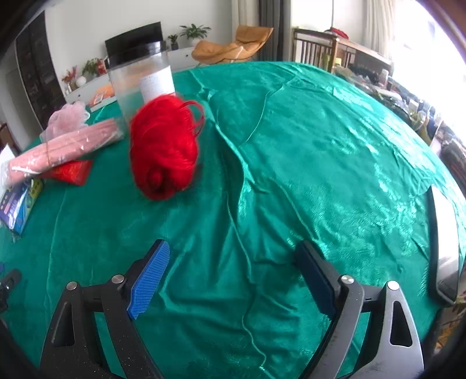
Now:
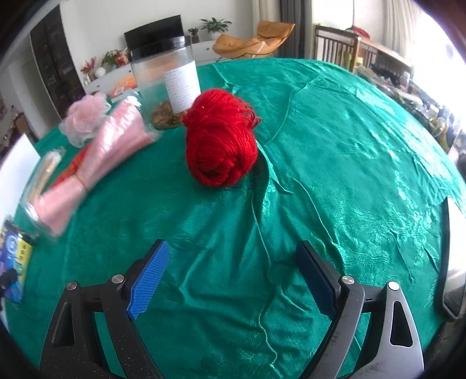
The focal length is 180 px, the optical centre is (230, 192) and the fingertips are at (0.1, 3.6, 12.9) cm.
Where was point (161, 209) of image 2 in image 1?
[138, 214]
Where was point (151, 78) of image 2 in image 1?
[128, 86]
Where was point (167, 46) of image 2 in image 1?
[142, 52]
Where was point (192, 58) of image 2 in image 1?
[167, 63]
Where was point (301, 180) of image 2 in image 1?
[277, 179]
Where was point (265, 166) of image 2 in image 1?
[239, 166]
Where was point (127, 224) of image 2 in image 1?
[105, 232]
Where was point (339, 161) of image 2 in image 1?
[315, 158]
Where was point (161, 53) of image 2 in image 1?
[137, 59]
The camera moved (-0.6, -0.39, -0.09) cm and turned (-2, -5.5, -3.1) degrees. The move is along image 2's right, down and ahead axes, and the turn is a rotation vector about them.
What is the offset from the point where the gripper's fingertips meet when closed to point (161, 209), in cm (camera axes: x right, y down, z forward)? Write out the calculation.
Match in image 1: (138, 214)
Lens distortion: too large to triangulate
Estimated depth: about 14.6 cm
Right of the camera: about -5.9 cm
Down from the camera: about 1.4 cm
Offset = (right, down, depth) - fingertips = (-5.9, 1.4, 14.6) - (0.1, 3.6, 12.9) = (-6.0, -2.2, 1.7) cm
Between the fingers? no
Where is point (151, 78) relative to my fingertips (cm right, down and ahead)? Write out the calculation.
Match in image 1: (128, 86)
Lens distortion: too large to triangulate
Estimated depth: about 16.4 cm
Right of the camera: about -9.2 cm
Down from the camera: about -13.3 cm
Offset = (right, down, depth) - fingertips = (-9.2, -13.3, 16.4) - (0.1, 3.6, 12.9) = (-9.3, -16.9, 3.5) cm
Between the fingers? no
